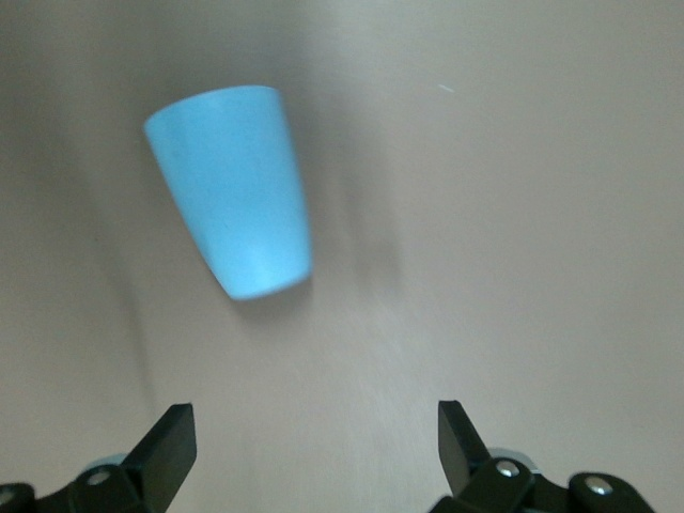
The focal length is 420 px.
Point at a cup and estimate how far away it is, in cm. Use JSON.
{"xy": [221, 143], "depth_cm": 19.3}
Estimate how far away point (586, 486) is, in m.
0.094
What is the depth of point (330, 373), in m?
0.278
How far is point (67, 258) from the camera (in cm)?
27.0
